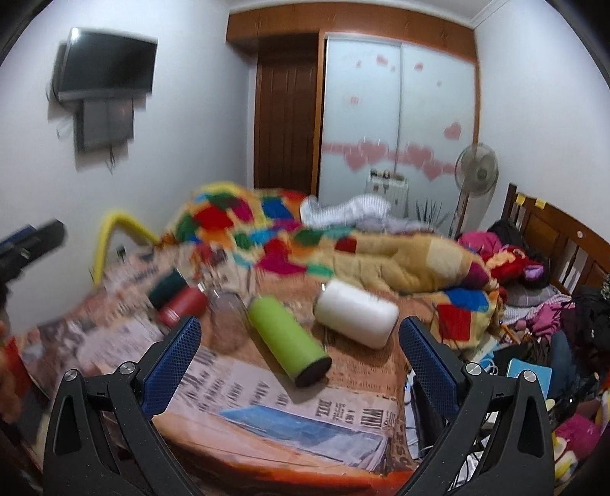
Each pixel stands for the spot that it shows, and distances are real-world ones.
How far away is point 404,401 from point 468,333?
394 mm

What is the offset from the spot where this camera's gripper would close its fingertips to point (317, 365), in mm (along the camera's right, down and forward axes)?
(26, 119, 169)

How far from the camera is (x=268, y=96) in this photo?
2465 mm

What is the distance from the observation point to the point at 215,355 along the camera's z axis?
14.11 inches

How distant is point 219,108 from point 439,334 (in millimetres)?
2564

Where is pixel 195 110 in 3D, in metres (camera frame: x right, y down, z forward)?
(-0.911, -1.272, 1.687)

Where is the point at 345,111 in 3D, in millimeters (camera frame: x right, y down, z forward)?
(435, -1284, 1854)

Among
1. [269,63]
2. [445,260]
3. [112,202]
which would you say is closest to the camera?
[445,260]

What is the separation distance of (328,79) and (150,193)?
1.814 m

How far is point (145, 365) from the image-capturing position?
0.071 metres

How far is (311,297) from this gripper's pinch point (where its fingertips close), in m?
0.504

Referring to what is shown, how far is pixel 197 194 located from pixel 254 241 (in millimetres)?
411

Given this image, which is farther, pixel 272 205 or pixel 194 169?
pixel 194 169

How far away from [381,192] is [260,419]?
1815 mm

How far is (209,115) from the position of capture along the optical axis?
190.8cm

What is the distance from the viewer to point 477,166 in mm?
1269

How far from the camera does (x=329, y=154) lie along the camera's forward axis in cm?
207.6

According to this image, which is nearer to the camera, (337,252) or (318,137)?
(337,252)

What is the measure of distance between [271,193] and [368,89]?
1.444 meters

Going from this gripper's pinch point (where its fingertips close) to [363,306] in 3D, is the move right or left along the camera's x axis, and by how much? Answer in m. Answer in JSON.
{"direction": "right", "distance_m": 0.105}

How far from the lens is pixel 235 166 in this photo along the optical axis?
265.4 centimetres

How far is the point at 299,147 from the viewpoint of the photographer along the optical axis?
267.4 cm

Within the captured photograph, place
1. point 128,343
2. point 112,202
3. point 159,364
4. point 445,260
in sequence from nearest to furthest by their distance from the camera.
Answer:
point 159,364 → point 128,343 → point 445,260 → point 112,202

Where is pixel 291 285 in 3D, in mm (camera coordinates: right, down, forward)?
(-17, 91, 648)

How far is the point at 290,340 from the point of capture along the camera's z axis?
1.089ft

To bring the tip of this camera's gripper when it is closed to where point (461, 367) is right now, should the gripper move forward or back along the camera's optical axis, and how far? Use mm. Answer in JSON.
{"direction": "back", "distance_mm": 61}

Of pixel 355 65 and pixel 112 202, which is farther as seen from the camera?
pixel 355 65
